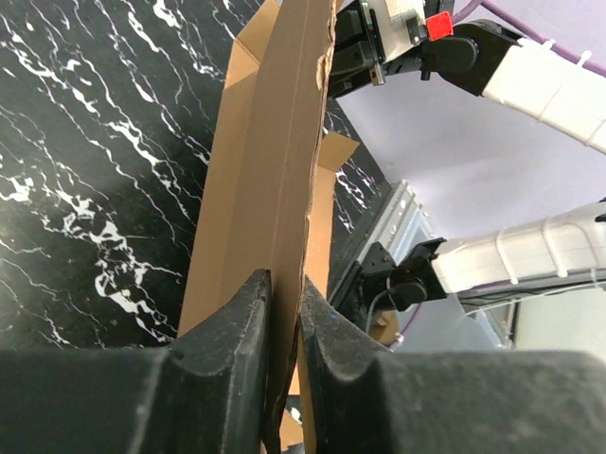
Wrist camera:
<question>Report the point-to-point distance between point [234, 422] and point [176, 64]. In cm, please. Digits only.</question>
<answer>53.0</answer>
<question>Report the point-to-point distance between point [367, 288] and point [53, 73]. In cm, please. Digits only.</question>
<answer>49.4</answer>
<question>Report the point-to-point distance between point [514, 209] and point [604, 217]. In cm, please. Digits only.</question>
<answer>38.2</answer>
